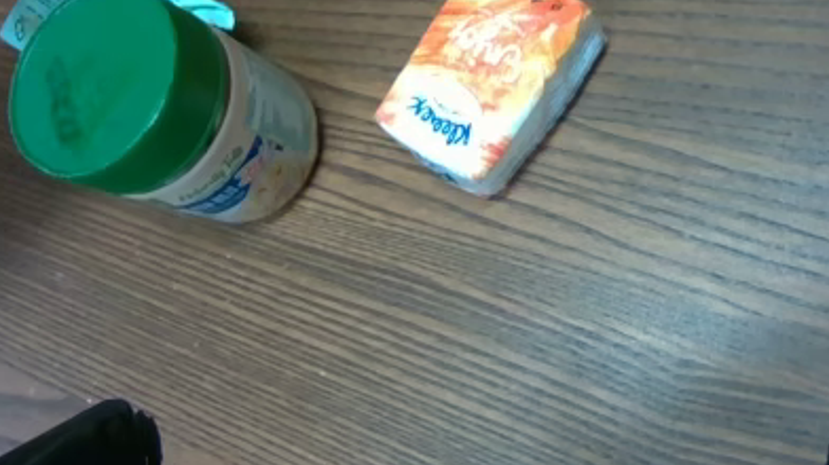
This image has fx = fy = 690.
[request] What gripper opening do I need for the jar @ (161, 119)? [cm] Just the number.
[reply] 6.2
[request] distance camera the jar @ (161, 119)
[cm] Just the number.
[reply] 20.5
